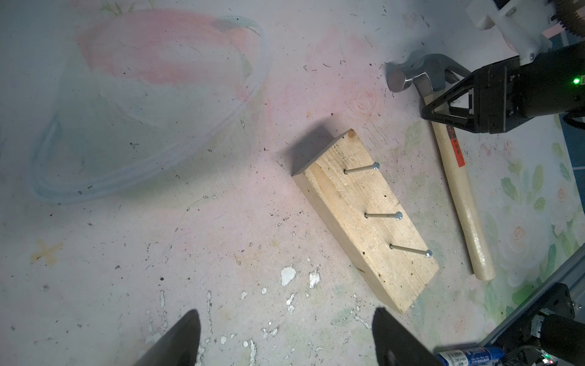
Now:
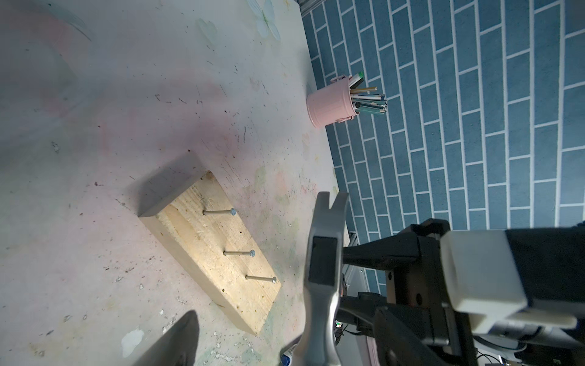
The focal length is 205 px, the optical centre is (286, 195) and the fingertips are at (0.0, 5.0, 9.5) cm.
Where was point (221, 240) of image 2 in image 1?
[362, 201]
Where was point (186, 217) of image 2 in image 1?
[328, 175]
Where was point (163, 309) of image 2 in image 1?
[310, 258]
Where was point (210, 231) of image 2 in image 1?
[351, 190]
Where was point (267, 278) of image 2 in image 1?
[419, 251]
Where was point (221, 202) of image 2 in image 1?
[363, 161]
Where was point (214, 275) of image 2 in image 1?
[354, 235]
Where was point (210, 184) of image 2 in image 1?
[351, 142]
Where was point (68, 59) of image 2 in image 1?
[248, 56]
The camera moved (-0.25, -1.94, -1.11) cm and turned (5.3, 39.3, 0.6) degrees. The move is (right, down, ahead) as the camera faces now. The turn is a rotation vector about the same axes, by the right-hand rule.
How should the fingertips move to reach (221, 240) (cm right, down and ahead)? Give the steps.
Match in image 1: (362, 201)
Lens distortion: small, but non-square pixels can throw off triangulation
Depth by eye ≈ 24.5 cm
Right of the camera ≈ -7.7 cm
Down from the camera ≈ 5.0 cm
From the fingertips = (right, down, depth) - fingertips = (-7.7, 5.0, 24.5) - (0.0, 5.0, 9.5) = (-7.7, 0.0, 15.0) cm
Is that point where the fingertips would close? no
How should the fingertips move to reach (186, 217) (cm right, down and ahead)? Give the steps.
Match in image 1: (328, 175)
Lens distortion: small, but non-square pixels can throw off triangulation
Depth by eye ≈ 21.3 cm
Right of the camera ≈ -10.3 cm
Down from the camera ≈ 2.1 cm
From the fingertips = (right, down, depth) - fingertips = (-10.3, 2.1, 21.3) - (0.0, 5.0, 9.5) = (-10.3, -2.9, 11.8) cm
Is that point where the fingertips would close? no
